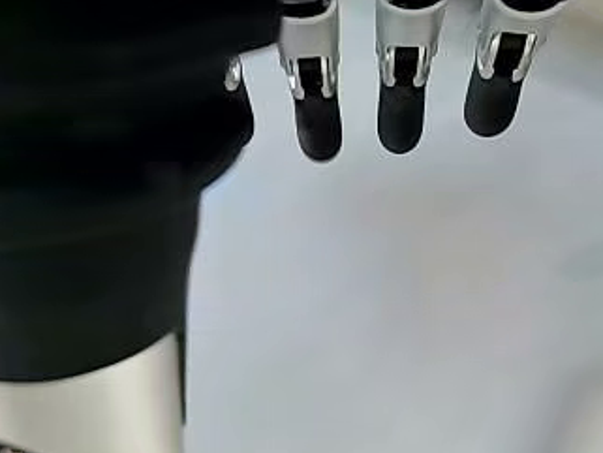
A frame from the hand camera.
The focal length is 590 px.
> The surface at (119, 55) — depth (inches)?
2.0
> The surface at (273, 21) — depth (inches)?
2.6
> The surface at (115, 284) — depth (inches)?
2.3
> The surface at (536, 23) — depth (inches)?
6.3
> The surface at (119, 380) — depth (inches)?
2.5
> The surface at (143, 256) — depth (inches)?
2.3
